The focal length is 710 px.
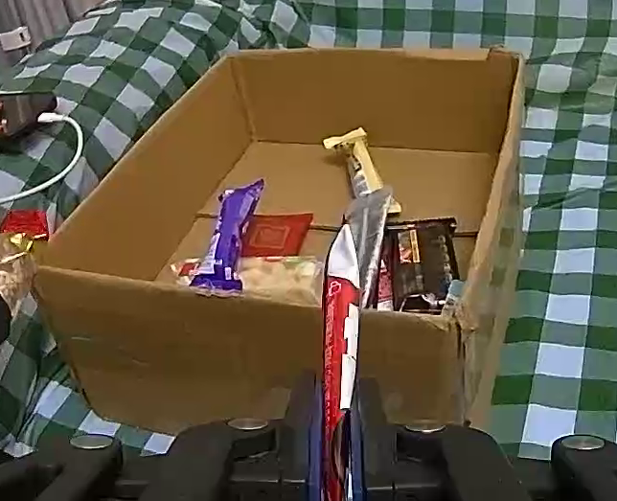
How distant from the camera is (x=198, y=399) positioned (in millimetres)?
442

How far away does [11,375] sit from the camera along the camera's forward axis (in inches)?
19.45

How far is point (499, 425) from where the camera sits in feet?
1.414

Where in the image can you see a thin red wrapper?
[341,339]

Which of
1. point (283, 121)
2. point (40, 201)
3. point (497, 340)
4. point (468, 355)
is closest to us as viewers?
point (468, 355)

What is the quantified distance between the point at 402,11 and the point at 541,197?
1.045 feet

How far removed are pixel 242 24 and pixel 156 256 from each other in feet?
1.192

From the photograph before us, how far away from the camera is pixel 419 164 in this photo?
2.130 ft

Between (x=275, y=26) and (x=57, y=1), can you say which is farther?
(x=57, y=1)

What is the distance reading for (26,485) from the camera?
79mm

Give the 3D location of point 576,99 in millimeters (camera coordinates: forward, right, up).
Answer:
(708, 282, 159)

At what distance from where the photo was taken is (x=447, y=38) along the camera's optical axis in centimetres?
80.0

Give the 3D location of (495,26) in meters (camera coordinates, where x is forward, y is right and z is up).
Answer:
(0.772, 0.213, 0.256)

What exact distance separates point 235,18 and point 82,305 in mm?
486

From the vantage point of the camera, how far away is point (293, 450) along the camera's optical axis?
0.099m

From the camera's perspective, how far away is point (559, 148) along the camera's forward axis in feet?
2.210

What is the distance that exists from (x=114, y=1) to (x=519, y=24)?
1.543 ft

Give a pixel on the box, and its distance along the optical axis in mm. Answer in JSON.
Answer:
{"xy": [250, 349], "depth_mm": 397}

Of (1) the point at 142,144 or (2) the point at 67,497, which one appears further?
(1) the point at 142,144
